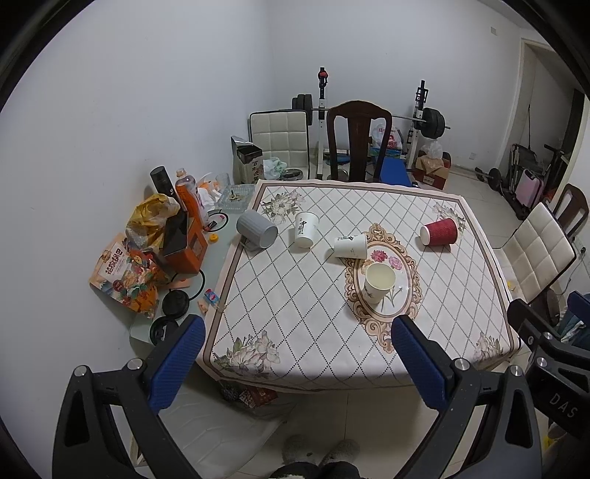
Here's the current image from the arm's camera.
Straight-line distance, the white paper cup at (350,246) to the cream cup at (379,282): 14.3 centimetres.
From where the picture was taken, the table at (295,317) is about 53.2 centimetres away.
Between point (248,198) and the cream cup at (379,282), the one more in the foreground is the cream cup at (379,282).
The direct distance between point (248,198) and the orange box at (186,243) works out to 35.9 centimetres.
From the viewpoint of this photo, point (472,135) is 195.8 centimetres away.
The distance from the camera to the red paper cup at (439,232) comes out to 60.1 centimetres.
Relative to the camera, the grey mug at (256,229) sits at a depth of 63.1 centimetres.
